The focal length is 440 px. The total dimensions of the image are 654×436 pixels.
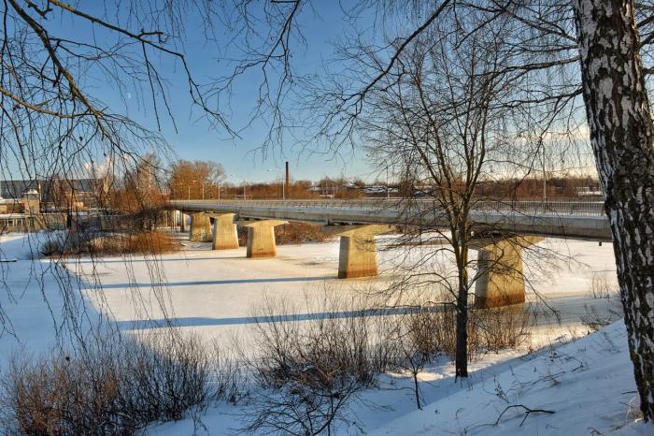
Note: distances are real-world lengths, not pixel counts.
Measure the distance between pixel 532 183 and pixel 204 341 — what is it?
40.0ft

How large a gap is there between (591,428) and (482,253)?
1866 centimetres

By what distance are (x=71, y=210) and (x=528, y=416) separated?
4.36 m

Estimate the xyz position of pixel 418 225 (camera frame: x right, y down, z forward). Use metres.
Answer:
(2.09, 0.16, 9.98)

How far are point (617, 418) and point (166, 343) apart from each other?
9.45m

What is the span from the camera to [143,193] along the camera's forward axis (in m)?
2.95

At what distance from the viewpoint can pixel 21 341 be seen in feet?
47.9

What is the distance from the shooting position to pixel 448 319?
13.8m

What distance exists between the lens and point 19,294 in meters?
24.5

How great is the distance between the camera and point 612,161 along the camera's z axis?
270 cm

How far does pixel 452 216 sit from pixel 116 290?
929 inches

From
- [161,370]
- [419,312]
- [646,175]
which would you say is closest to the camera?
[646,175]

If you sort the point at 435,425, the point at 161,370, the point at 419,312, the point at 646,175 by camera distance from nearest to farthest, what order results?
the point at 646,175 < the point at 435,425 < the point at 161,370 < the point at 419,312

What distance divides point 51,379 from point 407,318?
37.8 ft

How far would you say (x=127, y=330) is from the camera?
15.7 m

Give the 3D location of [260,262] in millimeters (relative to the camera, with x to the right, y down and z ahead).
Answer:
(-6583, 4373, 42906)

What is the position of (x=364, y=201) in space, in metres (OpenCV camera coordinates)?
(2.15, -0.93, 24.77)

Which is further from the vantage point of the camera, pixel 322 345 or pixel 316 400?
pixel 322 345

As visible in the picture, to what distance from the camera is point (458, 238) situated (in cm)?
1011

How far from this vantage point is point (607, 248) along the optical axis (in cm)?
4400

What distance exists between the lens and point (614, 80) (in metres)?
2.62

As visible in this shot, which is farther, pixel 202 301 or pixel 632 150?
pixel 202 301

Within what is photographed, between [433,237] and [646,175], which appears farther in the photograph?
[433,237]
